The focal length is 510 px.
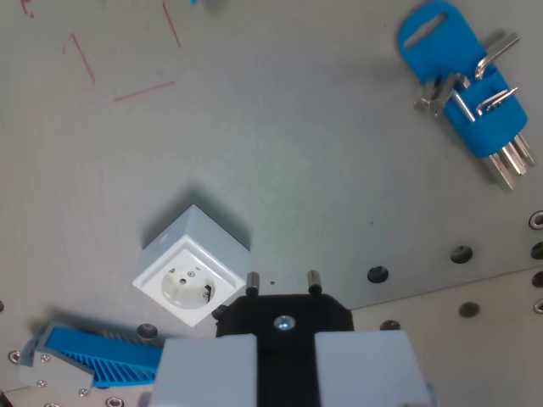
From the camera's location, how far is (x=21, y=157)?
0.384 metres

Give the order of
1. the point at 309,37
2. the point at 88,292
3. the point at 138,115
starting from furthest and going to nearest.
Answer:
the point at 88,292 → the point at 138,115 → the point at 309,37

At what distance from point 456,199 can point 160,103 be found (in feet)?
0.764

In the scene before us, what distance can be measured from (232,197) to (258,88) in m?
0.087

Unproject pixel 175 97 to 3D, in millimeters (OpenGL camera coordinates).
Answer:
(-66, 81, -363)

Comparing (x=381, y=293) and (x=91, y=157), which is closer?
(x=91, y=157)

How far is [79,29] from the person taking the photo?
340 mm

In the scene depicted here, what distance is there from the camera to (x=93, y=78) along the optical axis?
35.5cm

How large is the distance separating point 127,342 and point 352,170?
0.807 feet

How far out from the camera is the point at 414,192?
401mm

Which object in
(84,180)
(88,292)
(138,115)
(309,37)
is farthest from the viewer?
(88,292)

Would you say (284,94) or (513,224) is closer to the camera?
(284,94)

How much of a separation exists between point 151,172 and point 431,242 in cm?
22.8

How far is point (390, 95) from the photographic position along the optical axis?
36.5 cm

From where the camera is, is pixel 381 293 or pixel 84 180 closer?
pixel 84 180

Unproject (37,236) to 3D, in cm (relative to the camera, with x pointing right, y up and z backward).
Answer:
(-18.4, -1.7, -41.7)

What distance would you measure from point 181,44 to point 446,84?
0.173 meters

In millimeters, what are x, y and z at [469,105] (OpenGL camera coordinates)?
(132, 72, -350)

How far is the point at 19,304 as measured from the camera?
450mm

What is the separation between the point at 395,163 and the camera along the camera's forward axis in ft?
1.277

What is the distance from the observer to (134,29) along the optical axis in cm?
34.0

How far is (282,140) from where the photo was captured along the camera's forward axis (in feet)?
1.244

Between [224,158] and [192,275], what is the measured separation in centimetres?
9.3
